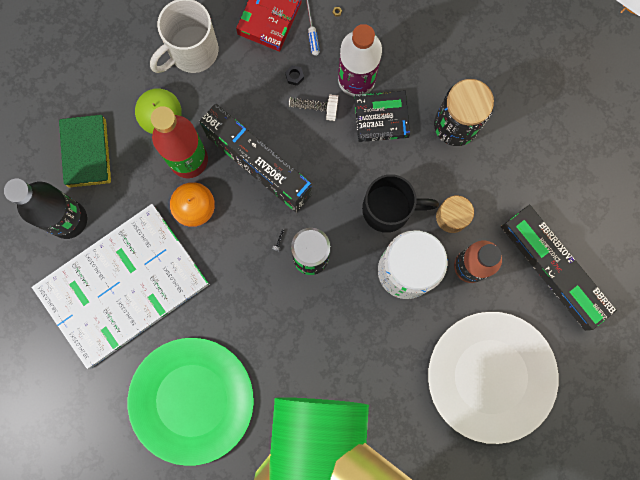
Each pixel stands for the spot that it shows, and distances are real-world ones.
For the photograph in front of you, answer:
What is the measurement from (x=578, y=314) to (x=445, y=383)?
21.8 centimetres

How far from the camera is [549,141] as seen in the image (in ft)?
4.406

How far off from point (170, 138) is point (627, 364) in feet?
2.429

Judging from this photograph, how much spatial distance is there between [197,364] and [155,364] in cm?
6.1

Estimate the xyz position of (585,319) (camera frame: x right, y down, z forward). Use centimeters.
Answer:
(38.4, 11.5, 126.7)

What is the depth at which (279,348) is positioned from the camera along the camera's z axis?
1298mm

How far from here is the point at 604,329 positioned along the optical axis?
1.306 metres

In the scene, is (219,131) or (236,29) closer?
(219,131)

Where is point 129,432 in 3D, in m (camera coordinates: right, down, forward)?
(-0.278, 0.281, 1.280)

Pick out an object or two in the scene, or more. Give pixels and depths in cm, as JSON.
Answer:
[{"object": "bottle", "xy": [478, 261], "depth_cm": 119.1}]

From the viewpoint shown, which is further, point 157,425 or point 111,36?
point 111,36

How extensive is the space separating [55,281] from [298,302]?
35.8cm

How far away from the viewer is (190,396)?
1.283 meters

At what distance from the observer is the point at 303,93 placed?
1350mm

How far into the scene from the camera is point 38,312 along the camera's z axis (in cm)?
130.2

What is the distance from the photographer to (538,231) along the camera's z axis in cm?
128.3

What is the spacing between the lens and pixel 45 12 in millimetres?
1364

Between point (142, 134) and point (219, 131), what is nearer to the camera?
point (219, 131)
